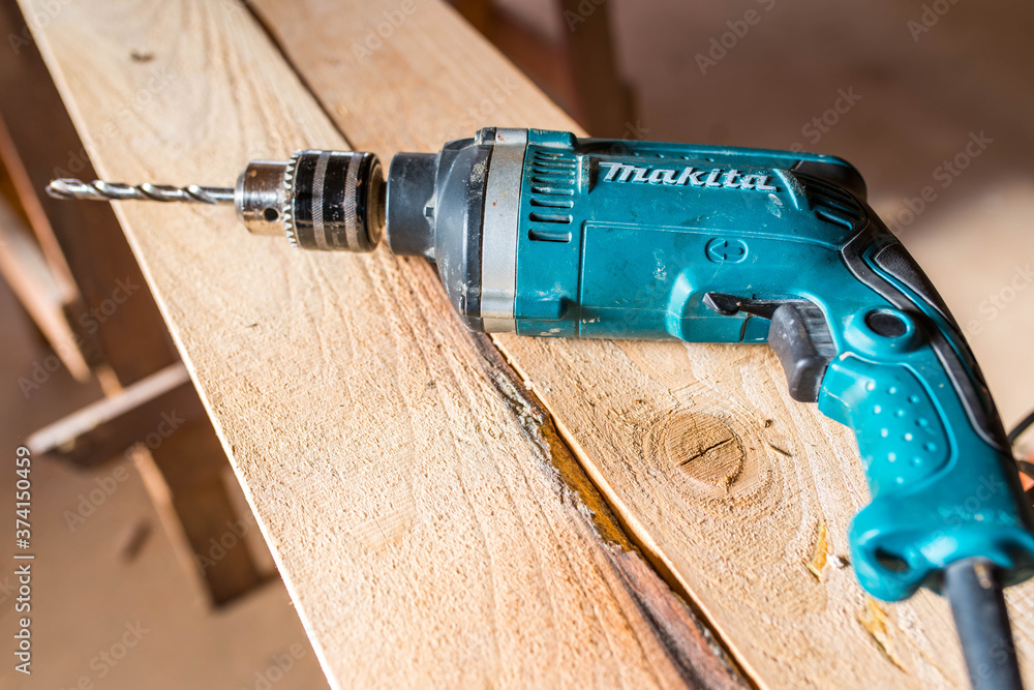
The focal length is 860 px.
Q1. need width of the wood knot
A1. About 1.4 inches

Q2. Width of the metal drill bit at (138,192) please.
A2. About 0.3 inches

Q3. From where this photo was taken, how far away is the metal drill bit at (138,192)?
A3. About 16.6 inches

